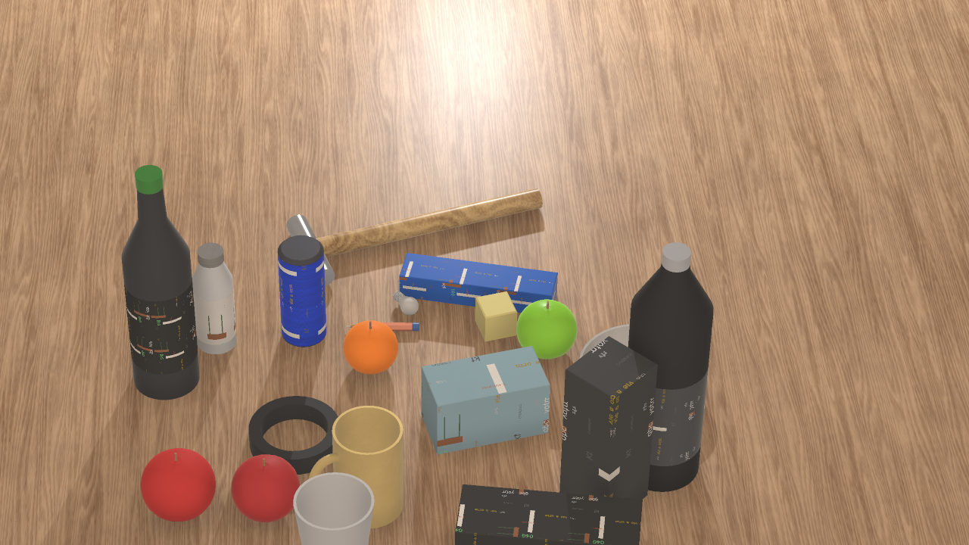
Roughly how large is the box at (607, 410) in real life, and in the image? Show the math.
True span ≈ 17.3 cm
Edge pixels: (601, 495), (613, 339)
Span in pixels = √((613 - 601)² + (495 - 339)²) = 156 px
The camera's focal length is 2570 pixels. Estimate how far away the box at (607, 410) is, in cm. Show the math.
Distance from the camera = focal length · true span / span in pixels = 2570 · 17.3 / 156 = 285.0 cm
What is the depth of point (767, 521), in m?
2.817
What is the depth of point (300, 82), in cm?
342.2
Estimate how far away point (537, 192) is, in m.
3.211
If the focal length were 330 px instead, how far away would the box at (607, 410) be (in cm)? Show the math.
Distance from the camera = focal length · true span / span in pixels = 330 · 17.3 / 156 = 36.6 cm
